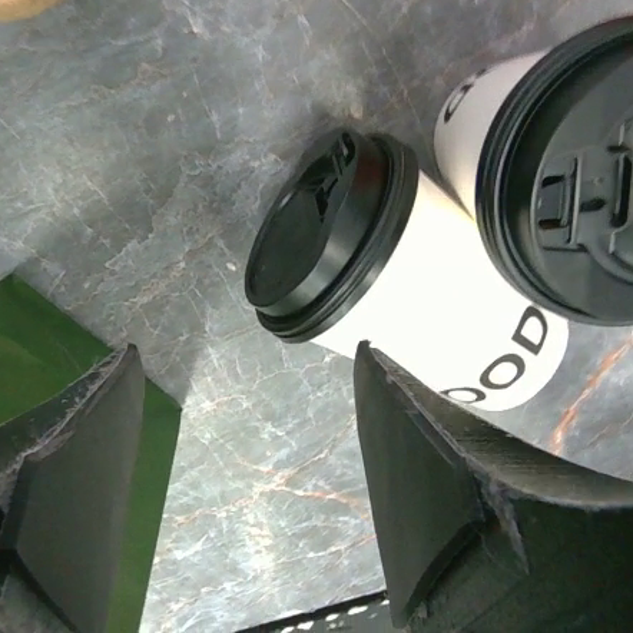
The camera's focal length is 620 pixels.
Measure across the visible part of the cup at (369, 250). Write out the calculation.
Real size ≈ 12.3 cm
Edge pixels: (268, 214), (558, 318)
Size in the image = √((558 − 268)² + (318 − 214)²) = 308 px
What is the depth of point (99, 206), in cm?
29.0
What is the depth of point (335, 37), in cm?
26.4
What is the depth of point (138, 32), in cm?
26.3
